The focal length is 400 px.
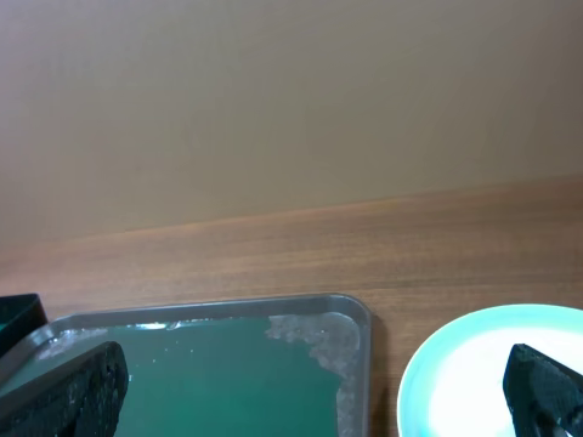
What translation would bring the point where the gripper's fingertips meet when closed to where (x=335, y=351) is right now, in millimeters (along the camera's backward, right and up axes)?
(-252, 34, -83)

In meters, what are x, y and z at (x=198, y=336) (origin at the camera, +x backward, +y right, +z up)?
(-0.414, -0.095, -0.123)

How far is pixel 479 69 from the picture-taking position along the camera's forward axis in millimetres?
496

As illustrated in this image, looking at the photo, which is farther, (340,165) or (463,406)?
(340,165)

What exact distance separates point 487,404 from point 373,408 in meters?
0.080

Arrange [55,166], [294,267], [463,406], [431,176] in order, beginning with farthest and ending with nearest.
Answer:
[55,166], [431,176], [294,267], [463,406]

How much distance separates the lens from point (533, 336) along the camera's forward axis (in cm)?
28.9

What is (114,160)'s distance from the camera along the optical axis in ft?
2.248

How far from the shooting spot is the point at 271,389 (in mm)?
328

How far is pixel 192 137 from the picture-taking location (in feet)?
2.076

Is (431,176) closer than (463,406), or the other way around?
(463,406)

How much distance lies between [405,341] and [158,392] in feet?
0.733

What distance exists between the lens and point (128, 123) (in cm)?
64.6

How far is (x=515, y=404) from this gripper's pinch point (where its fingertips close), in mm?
47

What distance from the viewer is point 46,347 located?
468mm

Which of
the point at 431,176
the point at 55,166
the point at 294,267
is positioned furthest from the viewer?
the point at 55,166

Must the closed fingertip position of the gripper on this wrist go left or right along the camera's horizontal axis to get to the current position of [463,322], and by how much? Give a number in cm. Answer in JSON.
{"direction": "right", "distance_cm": 12.9}

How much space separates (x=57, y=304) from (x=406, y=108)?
1.818ft

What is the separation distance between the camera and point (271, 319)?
16.14 inches

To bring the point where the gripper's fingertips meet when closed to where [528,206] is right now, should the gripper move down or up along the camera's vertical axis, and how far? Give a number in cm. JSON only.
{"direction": "up", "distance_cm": 4.9}

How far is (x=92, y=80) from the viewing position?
0.624 m

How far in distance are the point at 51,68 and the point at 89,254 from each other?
304 mm

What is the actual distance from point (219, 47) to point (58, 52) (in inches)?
10.17

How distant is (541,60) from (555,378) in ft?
1.752

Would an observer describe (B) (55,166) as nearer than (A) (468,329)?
No

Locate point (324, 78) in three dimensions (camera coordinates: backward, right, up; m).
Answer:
(-0.545, 0.047, 0.195)

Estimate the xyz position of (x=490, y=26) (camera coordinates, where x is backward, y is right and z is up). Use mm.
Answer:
(-470, 247, 239)
